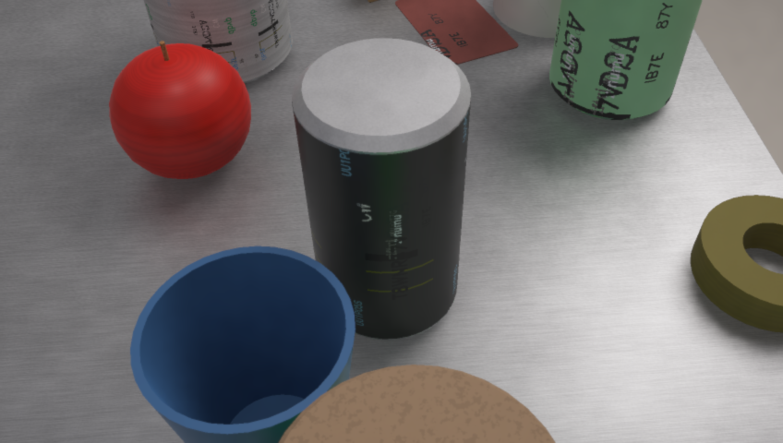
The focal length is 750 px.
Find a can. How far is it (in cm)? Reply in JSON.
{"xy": [386, 178], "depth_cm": 26.4}
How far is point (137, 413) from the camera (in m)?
0.321
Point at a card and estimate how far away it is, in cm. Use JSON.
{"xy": [457, 28], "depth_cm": 51.2}
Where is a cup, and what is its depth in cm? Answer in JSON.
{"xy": [243, 344], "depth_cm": 29.6}
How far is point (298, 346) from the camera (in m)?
0.298
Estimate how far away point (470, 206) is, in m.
0.399
